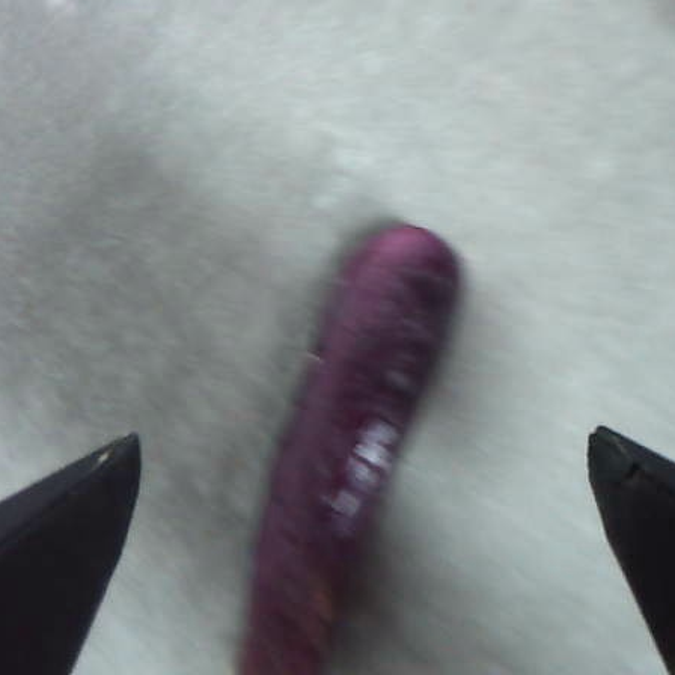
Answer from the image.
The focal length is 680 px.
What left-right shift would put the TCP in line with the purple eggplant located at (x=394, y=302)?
0.009 m right
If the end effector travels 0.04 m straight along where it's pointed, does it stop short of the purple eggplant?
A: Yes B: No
A: Yes
